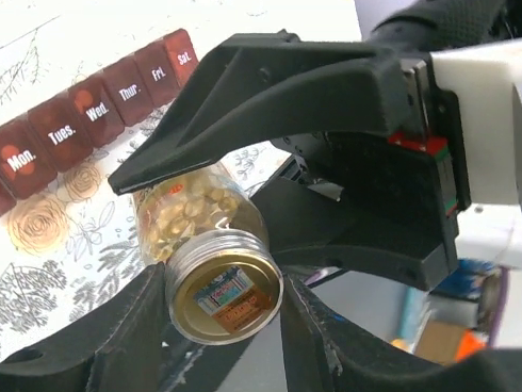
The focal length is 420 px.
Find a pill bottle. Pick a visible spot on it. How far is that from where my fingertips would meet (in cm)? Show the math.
Where the fingertips would meet: at (223, 281), depth ≈ 14.9 cm
Pill bottle: at (200, 226), depth ≈ 15.0 cm
Forward = object depth - fingertip depth = 15.0 - 14.9 = 0.1 cm
Right of the fingertips ≈ -0.8 cm
Down from the fingertips ≈ -2.0 cm
Total distance = √(forward² + right² + down²) = √(0.1² + (-0.8)² + (-2.0)²) = 2.2 cm
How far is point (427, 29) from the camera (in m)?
0.161
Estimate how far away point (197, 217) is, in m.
0.153
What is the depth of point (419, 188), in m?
0.145
